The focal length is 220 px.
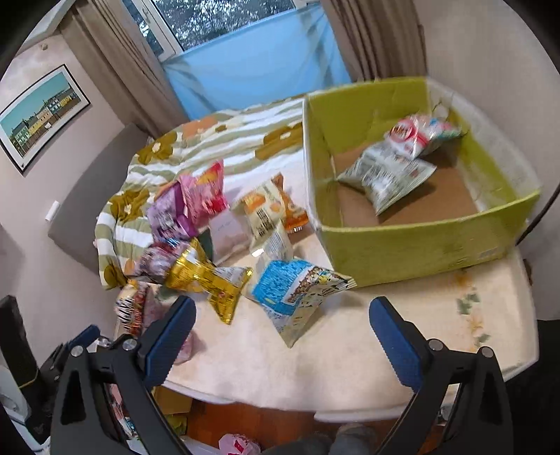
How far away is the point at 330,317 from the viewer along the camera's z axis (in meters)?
0.23

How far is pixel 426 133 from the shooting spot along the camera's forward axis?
23.4cm

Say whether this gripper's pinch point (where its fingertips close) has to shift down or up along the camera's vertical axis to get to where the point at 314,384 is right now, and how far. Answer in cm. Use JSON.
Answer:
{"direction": "down", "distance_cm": 12.3}

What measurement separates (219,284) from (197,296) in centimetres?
8.4

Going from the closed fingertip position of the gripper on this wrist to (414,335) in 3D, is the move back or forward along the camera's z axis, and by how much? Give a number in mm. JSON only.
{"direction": "back", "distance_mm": 58}

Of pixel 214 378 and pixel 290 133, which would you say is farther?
pixel 290 133

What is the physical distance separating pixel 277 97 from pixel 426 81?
4.317 feet

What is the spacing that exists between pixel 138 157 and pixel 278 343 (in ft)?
4.48

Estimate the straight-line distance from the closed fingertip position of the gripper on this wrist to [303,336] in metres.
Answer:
0.13

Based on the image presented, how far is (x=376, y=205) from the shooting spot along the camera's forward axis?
25.8 centimetres

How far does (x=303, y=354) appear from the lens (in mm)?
220

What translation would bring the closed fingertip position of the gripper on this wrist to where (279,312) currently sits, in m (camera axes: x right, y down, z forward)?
(-0.003, 0.037, 0.074)

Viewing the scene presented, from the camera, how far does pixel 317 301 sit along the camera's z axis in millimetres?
221

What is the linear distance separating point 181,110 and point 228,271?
1567 mm

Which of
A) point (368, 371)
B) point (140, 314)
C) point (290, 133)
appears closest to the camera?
point (368, 371)

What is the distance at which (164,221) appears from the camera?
0.37 m

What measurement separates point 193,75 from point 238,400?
175.6cm

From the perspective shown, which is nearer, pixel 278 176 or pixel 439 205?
pixel 439 205

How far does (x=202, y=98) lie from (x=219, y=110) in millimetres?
173

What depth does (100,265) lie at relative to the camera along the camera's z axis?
71.0 centimetres

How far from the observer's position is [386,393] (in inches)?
6.20

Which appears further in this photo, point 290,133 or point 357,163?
point 290,133

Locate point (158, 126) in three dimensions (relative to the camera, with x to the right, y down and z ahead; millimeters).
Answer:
(-936, -849, 1276)

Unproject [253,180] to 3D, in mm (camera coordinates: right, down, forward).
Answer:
(-59, -124, 445)

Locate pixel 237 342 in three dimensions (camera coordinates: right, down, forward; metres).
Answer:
(-0.059, 0.140, 0.258)

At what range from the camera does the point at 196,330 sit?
0.29 meters

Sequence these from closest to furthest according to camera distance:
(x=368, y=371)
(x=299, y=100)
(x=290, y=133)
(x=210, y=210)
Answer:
(x=368, y=371) < (x=210, y=210) < (x=290, y=133) < (x=299, y=100)
